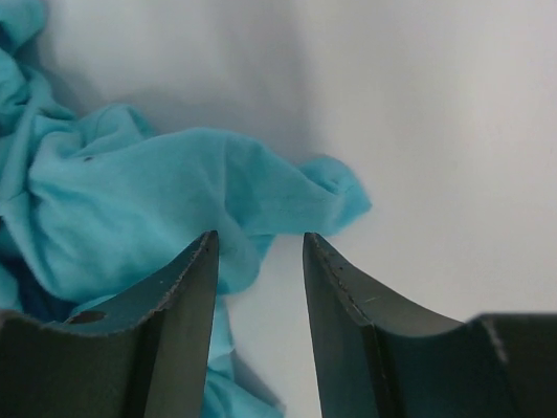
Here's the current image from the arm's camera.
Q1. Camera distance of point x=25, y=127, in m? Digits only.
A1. 0.159

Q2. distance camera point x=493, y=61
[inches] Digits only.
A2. 6.3

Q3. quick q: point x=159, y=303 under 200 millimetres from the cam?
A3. Yes

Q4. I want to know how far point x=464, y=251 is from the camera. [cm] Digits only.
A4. 18.2

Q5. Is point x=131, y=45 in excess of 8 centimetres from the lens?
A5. Yes

